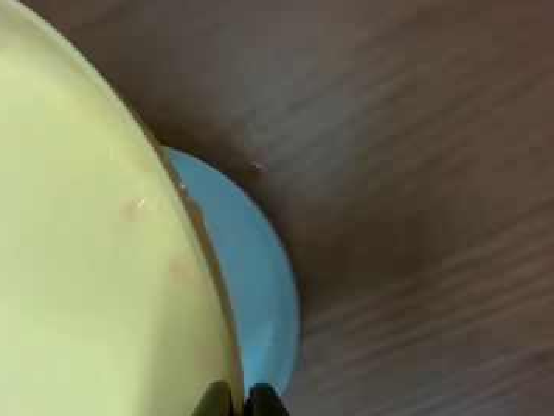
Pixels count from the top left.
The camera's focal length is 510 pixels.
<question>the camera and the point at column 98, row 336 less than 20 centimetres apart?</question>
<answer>yes</answer>
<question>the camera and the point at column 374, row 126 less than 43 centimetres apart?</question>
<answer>yes</answer>
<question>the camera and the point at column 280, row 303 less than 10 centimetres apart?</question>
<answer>no</answer>
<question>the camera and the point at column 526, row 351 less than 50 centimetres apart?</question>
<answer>yes</answer>
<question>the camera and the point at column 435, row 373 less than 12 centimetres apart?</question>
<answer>no</answer>
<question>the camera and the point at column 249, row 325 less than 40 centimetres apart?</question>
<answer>yes</answer>
